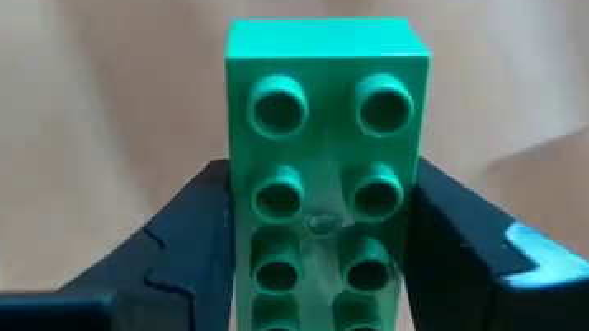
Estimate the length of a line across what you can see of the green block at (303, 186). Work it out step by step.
Real span ≈ 3.0 cm
Edge pixels: (231, 188), (412, 185)
Span in pixels = √((412 - 231)² + (188 - 185)²) = 181 px
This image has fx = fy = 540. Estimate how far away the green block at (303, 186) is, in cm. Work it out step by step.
Distance = focal length × real span / span in pixels = 540 × 3.0 / 181 = 9.0 cm
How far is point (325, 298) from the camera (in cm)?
10.0
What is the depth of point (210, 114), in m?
0.159
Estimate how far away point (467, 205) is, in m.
0.082
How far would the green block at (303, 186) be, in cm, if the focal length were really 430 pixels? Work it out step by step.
Distance = focal length × real span / span in pixels = 430 × 3.0 / 181 = 7.1 cm
